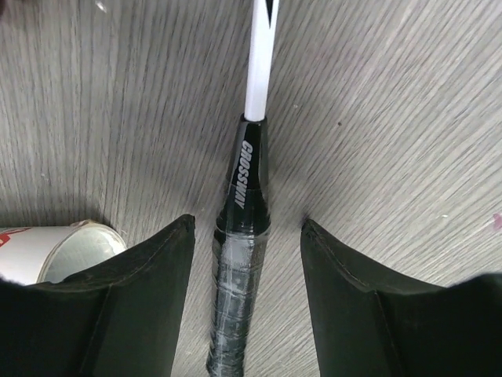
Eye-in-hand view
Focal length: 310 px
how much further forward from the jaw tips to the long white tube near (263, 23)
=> 7 mm
